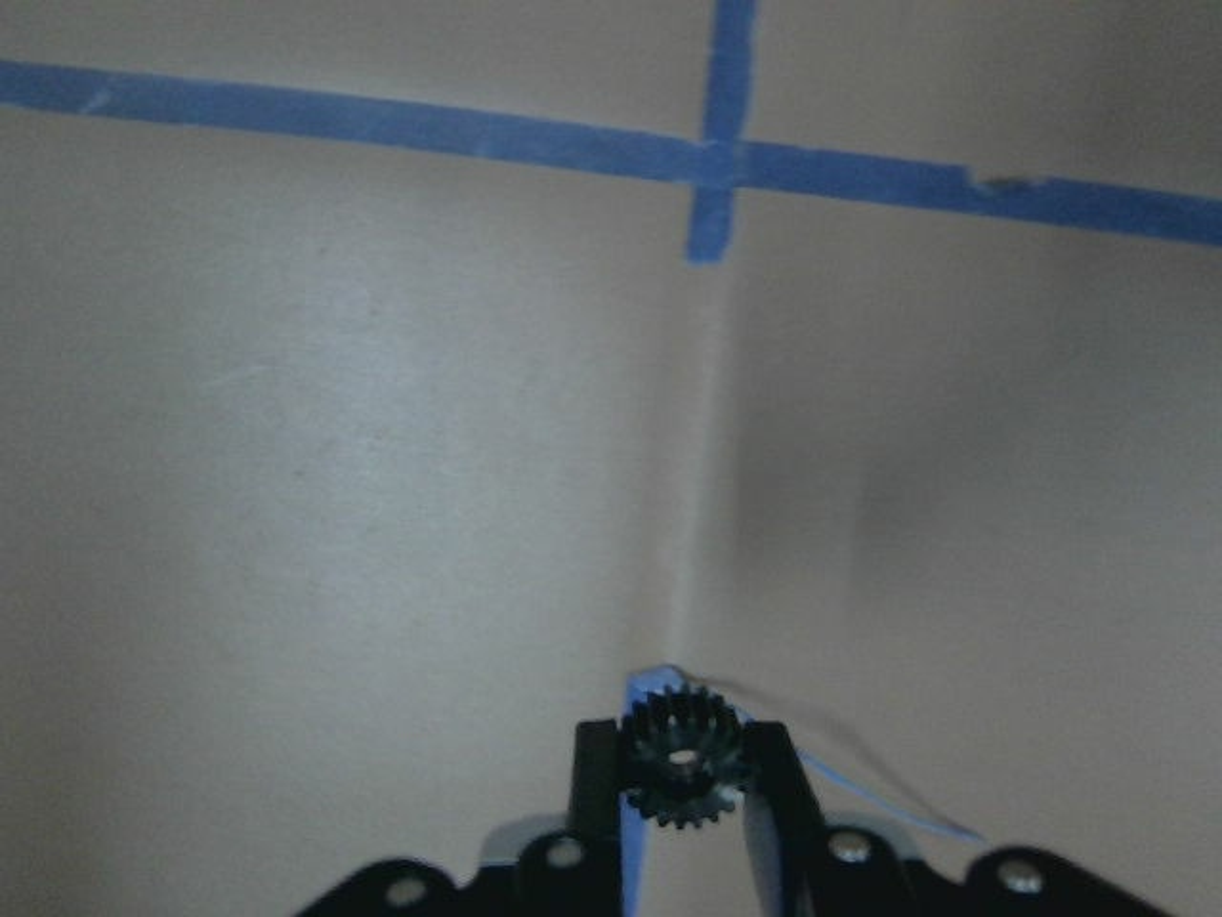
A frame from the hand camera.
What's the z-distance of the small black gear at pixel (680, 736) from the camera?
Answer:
~144 mm
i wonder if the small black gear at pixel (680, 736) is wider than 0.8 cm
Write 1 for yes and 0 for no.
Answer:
1
